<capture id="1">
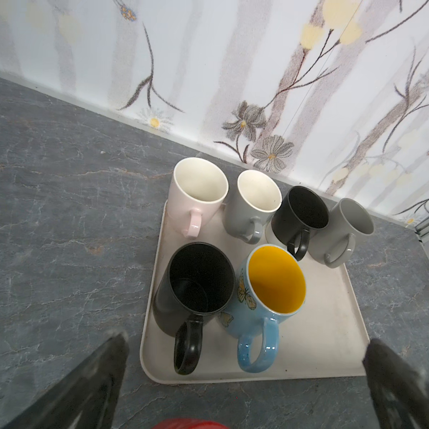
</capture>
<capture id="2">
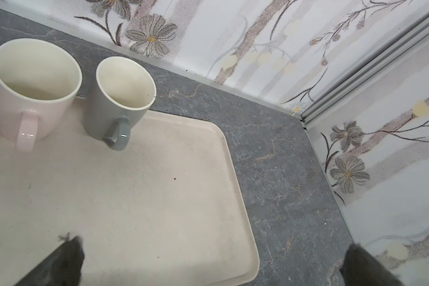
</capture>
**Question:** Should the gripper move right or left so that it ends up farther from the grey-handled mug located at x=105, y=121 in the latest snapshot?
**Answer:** right

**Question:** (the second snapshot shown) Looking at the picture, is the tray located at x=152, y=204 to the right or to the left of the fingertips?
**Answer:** left

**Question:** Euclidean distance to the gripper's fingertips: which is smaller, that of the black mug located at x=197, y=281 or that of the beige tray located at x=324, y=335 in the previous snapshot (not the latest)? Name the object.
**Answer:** the black mug

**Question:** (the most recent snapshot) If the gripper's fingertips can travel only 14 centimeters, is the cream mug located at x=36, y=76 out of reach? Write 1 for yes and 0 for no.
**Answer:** 1

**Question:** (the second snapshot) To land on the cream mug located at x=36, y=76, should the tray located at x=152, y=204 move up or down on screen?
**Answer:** up

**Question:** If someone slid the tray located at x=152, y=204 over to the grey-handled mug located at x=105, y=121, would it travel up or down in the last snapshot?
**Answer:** up

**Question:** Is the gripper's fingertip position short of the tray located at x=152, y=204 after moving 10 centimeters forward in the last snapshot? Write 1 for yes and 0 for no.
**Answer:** 1

